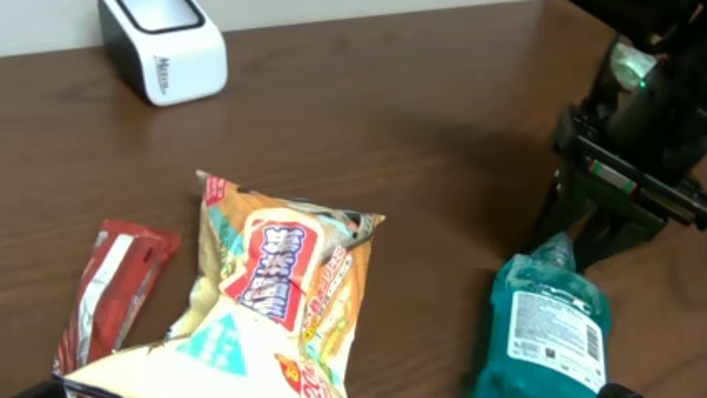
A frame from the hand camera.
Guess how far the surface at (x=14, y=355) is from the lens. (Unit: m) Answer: That's 0.280m.
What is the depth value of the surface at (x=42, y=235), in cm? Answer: I'd say 35.5cm.
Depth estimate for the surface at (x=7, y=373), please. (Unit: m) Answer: Around 0.271m.
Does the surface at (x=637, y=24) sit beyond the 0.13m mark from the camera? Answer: yes
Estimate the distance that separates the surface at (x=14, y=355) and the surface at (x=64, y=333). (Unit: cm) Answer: 2.7cm
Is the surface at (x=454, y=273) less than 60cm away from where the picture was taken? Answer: yes
